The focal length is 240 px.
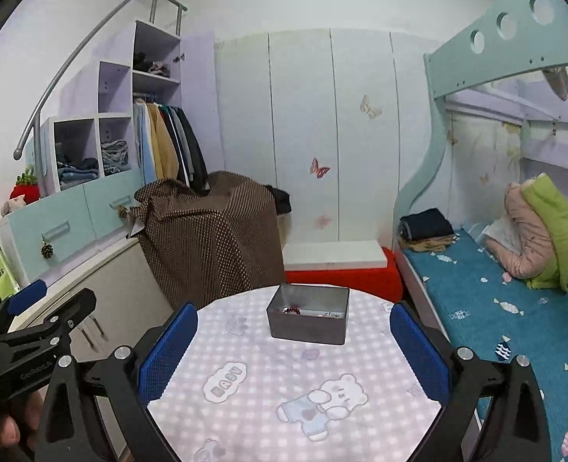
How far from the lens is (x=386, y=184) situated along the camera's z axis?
1.40 meters

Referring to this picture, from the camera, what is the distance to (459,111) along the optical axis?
1094mm

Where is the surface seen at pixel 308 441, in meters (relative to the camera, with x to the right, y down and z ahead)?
(0.030, 0.275, 0.222)

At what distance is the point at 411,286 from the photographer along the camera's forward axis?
1.10 meters

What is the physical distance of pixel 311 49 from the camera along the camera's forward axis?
117.4 cm

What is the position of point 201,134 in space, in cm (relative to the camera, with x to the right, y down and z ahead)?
(-53.9, -62.2, 139.9)

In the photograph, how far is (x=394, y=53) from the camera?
1079 millimetres

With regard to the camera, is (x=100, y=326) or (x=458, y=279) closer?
(x=100, y=326)

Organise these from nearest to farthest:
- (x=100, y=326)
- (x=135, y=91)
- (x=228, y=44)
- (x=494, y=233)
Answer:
(x=100, y=326) < (x=494, y=233) < (x=135, y=91) < (x=228, y=44)

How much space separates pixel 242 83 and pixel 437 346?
63.90 inches

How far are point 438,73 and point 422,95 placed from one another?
211 millimetres

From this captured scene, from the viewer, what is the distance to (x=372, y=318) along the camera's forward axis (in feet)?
1.45

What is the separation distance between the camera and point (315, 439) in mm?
224

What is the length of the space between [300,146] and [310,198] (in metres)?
0.34

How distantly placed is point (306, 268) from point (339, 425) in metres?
1.11

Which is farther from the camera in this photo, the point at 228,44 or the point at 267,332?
the point at 228,44

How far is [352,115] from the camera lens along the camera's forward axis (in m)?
1.29

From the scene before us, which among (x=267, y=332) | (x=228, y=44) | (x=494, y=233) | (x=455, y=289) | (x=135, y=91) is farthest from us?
(x=228, y=44)

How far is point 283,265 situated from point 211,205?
57.8 centimetres

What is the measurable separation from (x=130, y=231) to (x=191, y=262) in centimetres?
33.5

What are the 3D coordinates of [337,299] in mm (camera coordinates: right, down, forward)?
(108, 138, 461)

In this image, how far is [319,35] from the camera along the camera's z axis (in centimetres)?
112.5

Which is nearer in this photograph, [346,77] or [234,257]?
[234,257]
